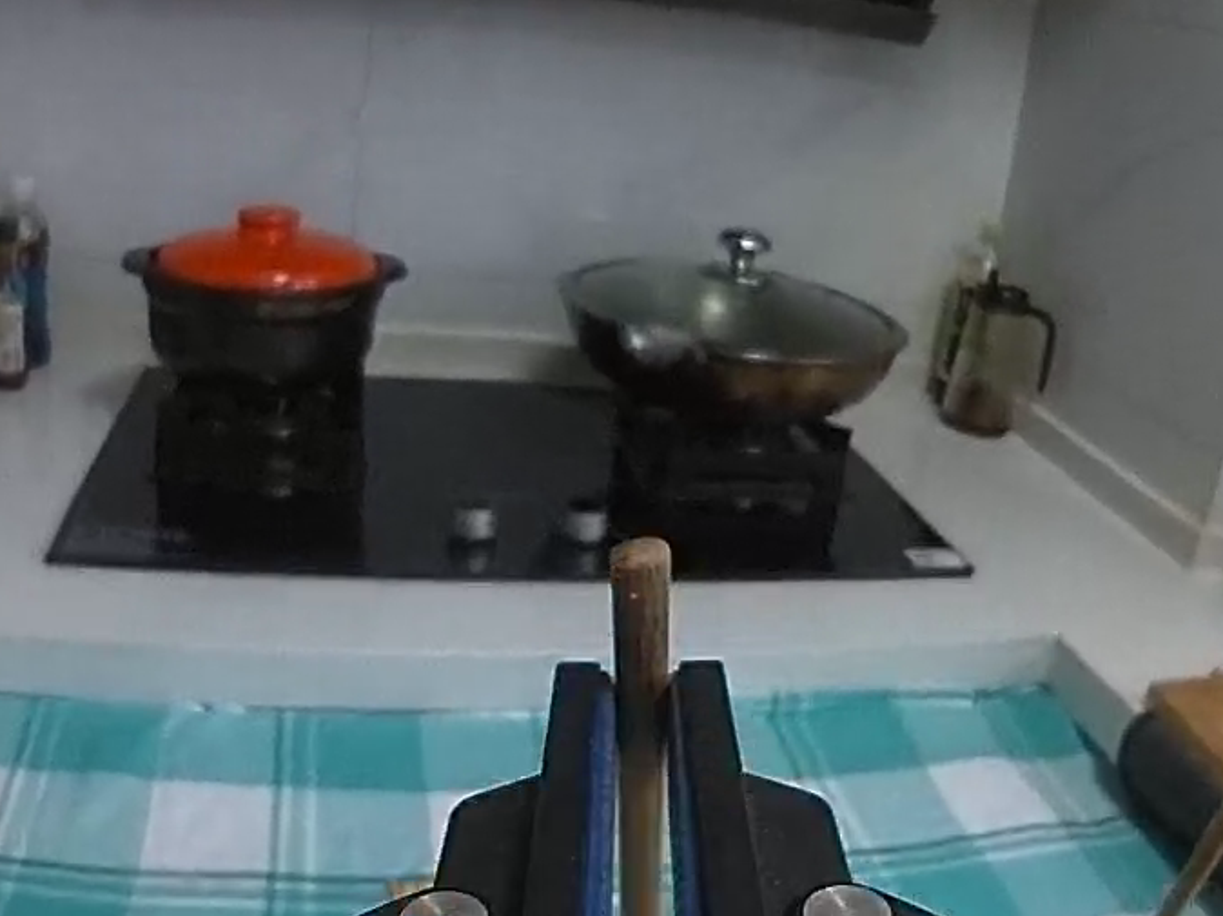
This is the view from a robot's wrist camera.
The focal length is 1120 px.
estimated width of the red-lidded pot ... 0.22 m
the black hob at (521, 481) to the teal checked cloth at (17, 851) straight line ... 0.55 m
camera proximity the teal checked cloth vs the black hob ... the teal checked cloth
